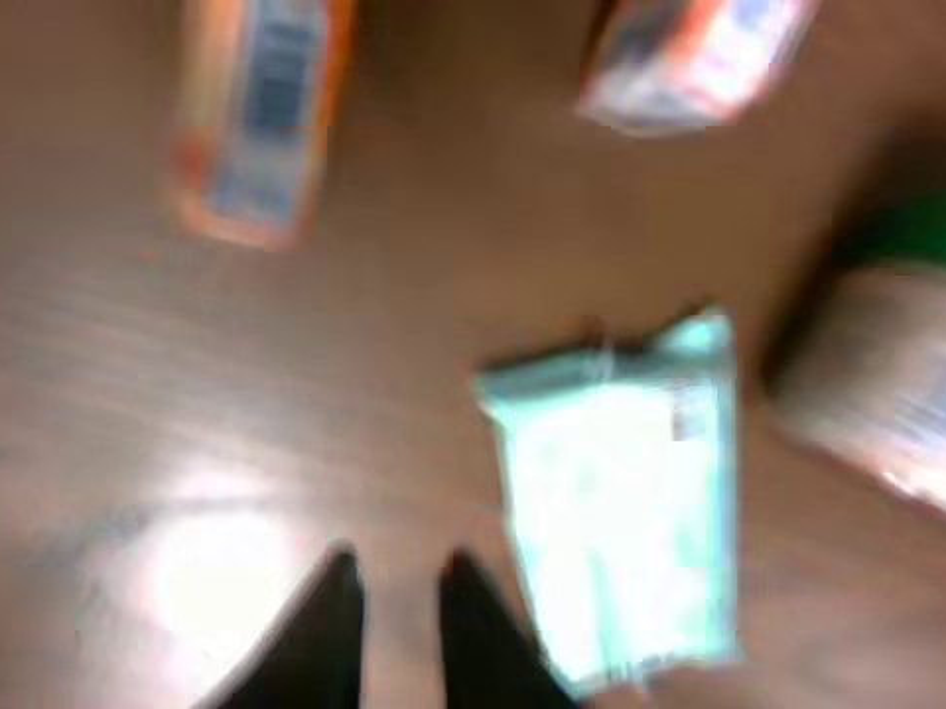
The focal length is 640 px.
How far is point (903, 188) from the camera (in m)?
0.223
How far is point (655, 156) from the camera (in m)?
0.202
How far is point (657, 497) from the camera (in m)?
0.211
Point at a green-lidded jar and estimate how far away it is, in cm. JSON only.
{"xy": [895, 390], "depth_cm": 17.9}
